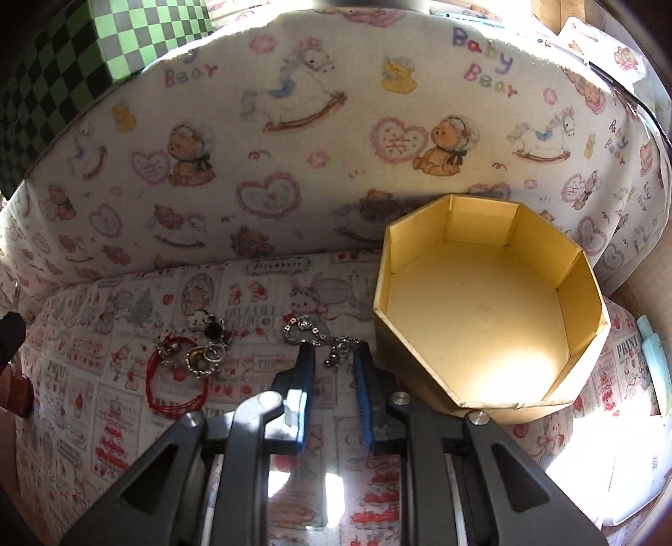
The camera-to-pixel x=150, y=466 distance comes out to 41 millimeters.
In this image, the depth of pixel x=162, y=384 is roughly 122 millimeters.
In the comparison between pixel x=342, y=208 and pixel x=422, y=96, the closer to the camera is pixel x=422, y=96.
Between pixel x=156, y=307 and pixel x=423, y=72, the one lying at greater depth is pixel x=156, y=307.
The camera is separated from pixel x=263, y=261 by 165 millimeters.
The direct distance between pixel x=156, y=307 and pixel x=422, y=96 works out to 207 millimeters.
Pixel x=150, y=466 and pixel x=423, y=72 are 164 millimeters apart.
